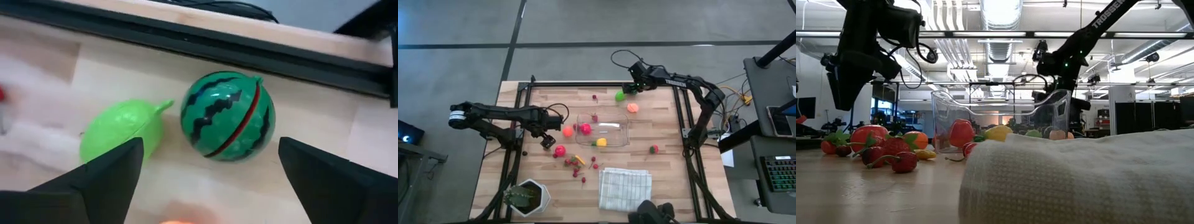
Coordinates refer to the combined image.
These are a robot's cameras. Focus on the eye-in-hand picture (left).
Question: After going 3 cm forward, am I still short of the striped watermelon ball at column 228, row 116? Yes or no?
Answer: No

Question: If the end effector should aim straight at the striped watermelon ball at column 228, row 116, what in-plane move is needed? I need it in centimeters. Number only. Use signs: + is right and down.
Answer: [+0.8, -0.9]

